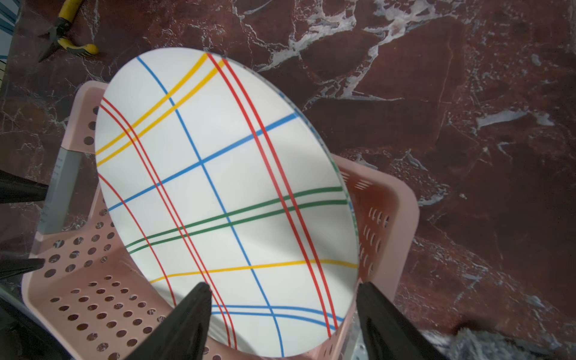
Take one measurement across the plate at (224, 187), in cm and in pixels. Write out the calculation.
Actual size ≈ 21.3 cm
Edges: (130, 60), (325, 339)
Apparent size = √((325 − 130)² + (339 − 60)²) = 340 px
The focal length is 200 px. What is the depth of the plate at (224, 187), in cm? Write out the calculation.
Distance from the camera = focal length × actual size ÷ apparent size = 200 × 21.3 ÷ 340 = 12.5 cm
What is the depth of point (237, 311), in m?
0.17
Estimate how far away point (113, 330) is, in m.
0.21
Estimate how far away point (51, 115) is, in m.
0.33
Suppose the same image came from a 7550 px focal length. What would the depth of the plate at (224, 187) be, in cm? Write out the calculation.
Distance from the camera = focal length × actual size ÷ apparent size = 7550 × 21.3 ÷ 340 = 473.0 cm
